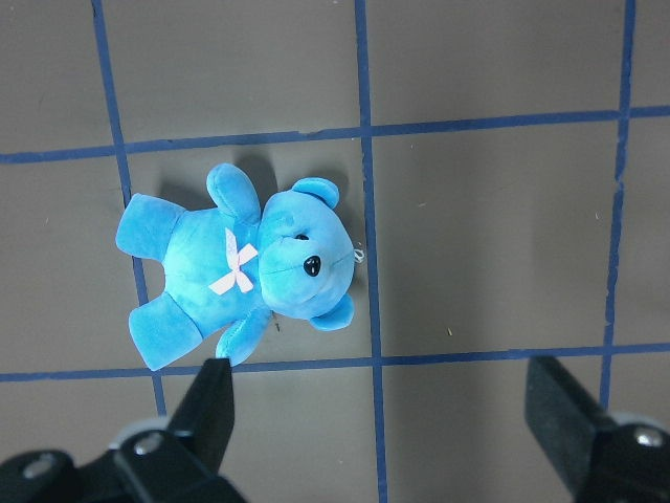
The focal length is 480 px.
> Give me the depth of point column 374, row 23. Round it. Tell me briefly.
Point column 374, row 23 is at a depth of 0.44 m.
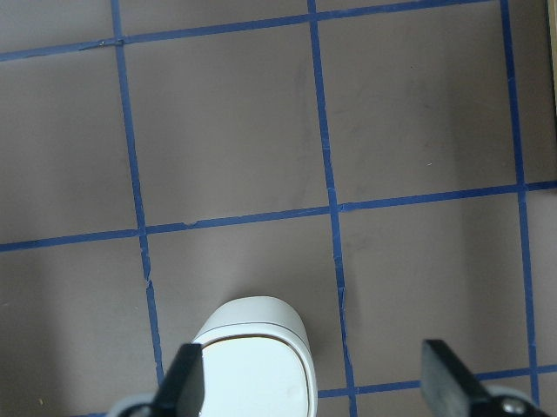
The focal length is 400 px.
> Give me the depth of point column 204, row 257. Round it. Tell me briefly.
Point column 204, row 257 is at a depth of 0.51 m.
